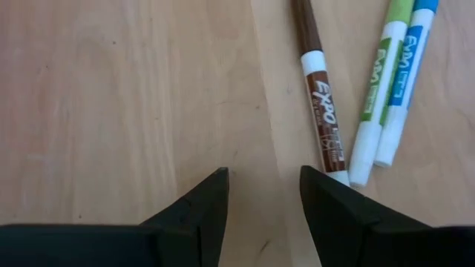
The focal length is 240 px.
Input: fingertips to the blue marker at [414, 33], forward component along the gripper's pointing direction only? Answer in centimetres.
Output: Looks like 3.7 centimetres.
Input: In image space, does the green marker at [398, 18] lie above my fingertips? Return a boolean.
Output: True.
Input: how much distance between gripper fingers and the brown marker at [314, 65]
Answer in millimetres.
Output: Around 60 millimetres to the brown marker at [314, 65].
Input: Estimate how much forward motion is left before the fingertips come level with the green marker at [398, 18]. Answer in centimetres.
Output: I'd say 4.3 centimetres.
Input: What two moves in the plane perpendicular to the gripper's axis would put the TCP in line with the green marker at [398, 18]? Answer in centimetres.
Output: Go 7.3 centimetres to the right and 6.9 centimetres up.
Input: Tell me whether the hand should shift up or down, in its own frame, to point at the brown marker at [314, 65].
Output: In the tool frame, the vertical direction toward the brown marker at [314, 65] is up.
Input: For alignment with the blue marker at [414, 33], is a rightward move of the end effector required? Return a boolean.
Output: true
